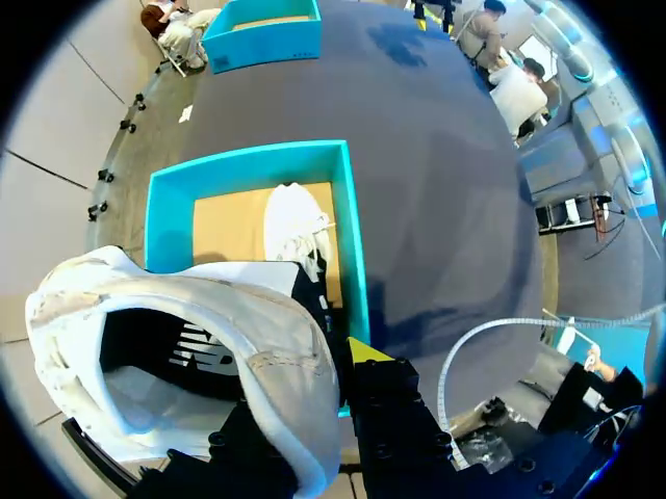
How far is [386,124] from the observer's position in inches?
16.87

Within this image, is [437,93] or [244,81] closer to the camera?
[244,81]

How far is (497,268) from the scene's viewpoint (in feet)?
1.419

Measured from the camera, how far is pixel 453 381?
1.313 feet

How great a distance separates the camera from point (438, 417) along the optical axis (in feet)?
1.282

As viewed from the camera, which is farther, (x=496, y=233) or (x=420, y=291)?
(x=496, y=233)

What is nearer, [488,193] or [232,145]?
[232,145]

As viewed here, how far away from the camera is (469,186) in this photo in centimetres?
43.9

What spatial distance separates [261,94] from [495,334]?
83.7 centimetres

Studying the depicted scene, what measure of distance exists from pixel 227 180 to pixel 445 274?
454 millimetres

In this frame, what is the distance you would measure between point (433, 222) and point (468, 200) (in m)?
0.130

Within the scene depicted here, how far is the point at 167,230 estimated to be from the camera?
282 millimetres

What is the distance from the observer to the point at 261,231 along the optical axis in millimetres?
381

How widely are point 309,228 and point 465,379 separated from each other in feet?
1.678

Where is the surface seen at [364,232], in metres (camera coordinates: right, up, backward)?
(0.062, 0.042, -0.405)

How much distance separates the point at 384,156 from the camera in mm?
421

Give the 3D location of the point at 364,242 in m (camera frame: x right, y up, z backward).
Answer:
(0.062, 0.022, -0.404)

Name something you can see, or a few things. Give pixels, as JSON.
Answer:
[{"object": "white low-top sneaker", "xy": [239, 313]}]
